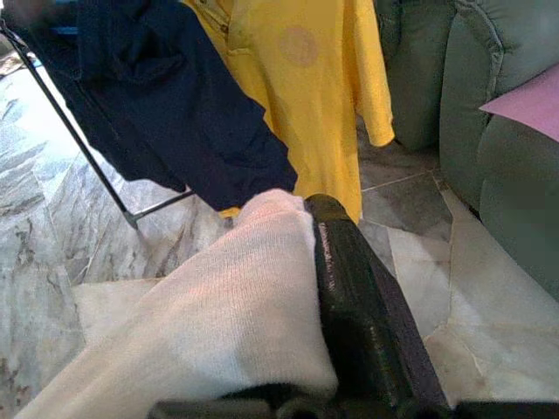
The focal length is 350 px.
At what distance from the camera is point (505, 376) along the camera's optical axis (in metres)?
0.70

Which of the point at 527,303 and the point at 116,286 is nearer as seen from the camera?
the point at 527,303

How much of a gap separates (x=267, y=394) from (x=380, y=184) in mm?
1008

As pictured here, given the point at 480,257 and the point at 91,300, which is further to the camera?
the point at 91,300

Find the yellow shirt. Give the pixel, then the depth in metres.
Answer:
[296,79], 0.499 metres

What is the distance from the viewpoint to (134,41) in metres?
0.41

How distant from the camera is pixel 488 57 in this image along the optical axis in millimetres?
597

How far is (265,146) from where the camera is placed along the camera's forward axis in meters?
0.51

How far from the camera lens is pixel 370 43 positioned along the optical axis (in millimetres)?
439

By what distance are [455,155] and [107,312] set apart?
0.99m

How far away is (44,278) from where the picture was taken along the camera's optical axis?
1.09m

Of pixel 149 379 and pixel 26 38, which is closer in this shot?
pixel 149 379

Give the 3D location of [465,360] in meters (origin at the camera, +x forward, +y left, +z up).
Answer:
(0.731, -0.388, -0.321)

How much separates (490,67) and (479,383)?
0.60 m

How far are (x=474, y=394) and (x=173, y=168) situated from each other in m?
0.72

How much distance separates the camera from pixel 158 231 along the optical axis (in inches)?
43.54

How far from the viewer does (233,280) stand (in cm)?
6.1

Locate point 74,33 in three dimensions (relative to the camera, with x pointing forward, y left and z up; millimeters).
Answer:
(458, 265, 224)
